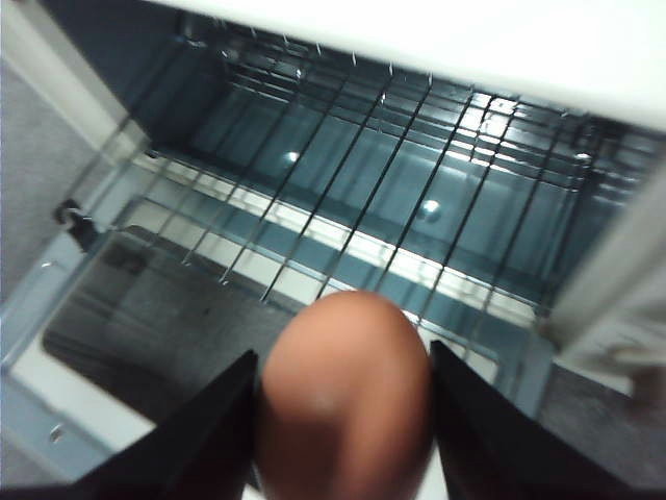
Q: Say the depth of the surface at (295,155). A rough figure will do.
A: 33 cm.
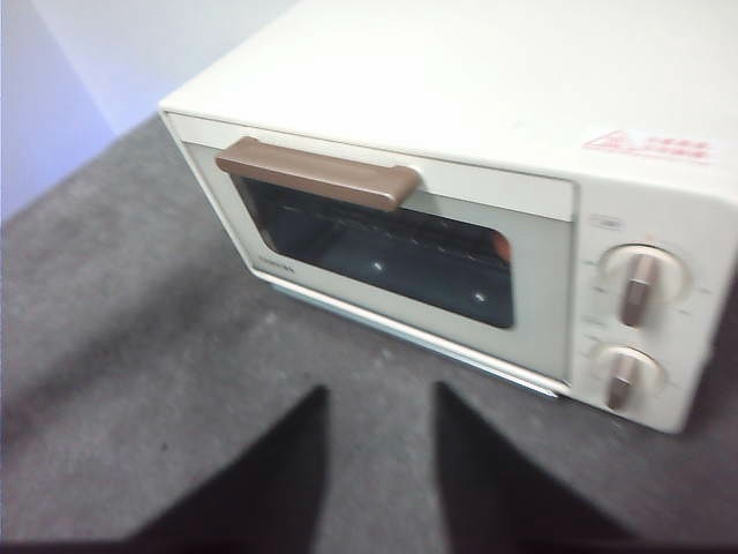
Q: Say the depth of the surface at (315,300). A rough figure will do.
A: 46 cm.
